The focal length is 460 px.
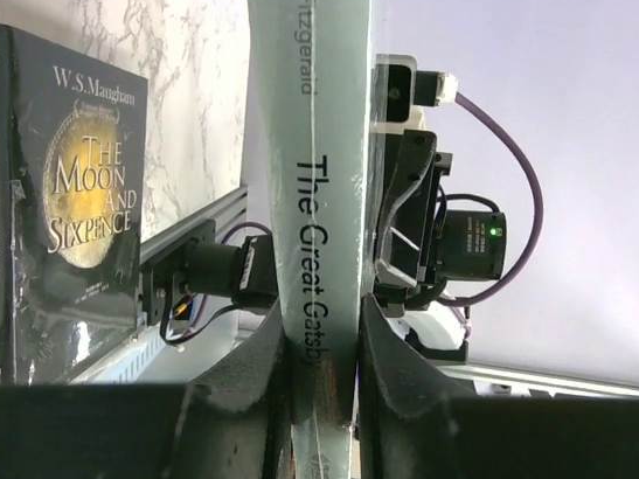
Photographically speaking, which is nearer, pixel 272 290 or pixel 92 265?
pixel 92 265

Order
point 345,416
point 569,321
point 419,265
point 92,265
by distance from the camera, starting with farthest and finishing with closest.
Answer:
1. point 569,321
2. point 92,265
3. point 419,265
4. point 345,416

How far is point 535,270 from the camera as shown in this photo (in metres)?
0.811

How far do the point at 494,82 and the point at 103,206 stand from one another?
0.636 metres

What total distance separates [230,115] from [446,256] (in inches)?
17.04

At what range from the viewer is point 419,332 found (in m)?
0.571

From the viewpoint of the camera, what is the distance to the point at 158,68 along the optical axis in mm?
424

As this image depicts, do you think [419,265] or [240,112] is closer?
[419,265]

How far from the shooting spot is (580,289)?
0.811 metres

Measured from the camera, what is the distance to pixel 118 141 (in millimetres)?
337

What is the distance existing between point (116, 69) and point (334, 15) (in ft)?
0.997

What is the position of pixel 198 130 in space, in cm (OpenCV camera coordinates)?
(-14.4, -12.9, 54.6)

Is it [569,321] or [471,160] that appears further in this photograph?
[569,321]

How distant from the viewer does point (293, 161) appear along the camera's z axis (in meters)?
0.079

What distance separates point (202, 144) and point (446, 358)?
1.370 ft

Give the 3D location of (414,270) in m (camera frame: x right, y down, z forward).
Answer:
(0.057, 0.019, 0.277)

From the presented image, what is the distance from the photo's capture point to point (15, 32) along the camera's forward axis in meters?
0.233

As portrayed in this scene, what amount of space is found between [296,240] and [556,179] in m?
0.792

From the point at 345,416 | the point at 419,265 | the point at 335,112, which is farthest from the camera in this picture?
the point at 419,265

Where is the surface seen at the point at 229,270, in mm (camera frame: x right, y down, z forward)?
(-101, 35, 516)

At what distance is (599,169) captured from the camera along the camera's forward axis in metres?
0.749

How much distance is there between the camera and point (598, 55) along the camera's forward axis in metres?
0.702
